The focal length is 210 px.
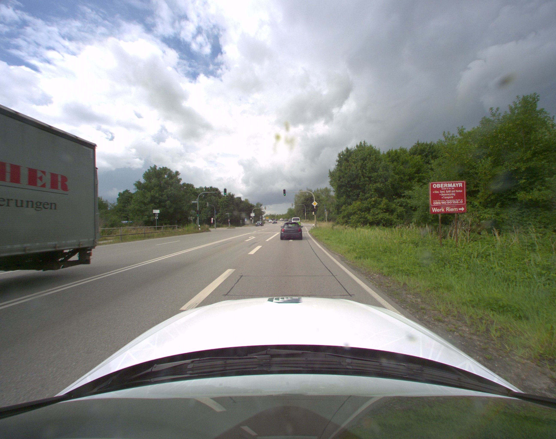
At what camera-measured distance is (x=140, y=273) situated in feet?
20.4

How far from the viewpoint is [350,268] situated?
6.46 metres

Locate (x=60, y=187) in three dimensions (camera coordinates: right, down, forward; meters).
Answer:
(-5.71, -0.80, 5.38)

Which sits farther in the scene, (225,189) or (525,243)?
(225,189)

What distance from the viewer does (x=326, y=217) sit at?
57.9 meters

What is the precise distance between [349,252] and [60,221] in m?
9.38

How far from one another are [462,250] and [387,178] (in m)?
19.1

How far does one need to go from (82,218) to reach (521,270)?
35.0 feet

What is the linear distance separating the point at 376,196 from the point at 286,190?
39.5 feet

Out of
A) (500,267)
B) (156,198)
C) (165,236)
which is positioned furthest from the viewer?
(156,198)

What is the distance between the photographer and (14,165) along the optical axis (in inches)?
176

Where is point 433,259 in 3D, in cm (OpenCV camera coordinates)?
(438, 116, 600)

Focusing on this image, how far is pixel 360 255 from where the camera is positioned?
25.7 ft

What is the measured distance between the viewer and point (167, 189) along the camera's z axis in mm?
32081

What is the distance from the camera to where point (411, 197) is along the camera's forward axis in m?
14.0

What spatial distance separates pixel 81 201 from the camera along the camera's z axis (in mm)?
5883

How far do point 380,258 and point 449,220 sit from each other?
29.4 feet

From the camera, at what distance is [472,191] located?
12641 millimetres

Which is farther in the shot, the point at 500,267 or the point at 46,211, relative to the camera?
the point at 46,211

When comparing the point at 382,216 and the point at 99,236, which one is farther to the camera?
the point at 382,216

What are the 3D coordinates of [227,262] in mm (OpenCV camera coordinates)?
(-1963, 1593, 7534)

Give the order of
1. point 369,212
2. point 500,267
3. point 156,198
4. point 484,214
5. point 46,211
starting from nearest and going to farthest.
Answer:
point 500,267 → point 46,211 → point 484,214 → point 369,212 → point 156,198

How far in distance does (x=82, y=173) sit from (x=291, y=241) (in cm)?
1144
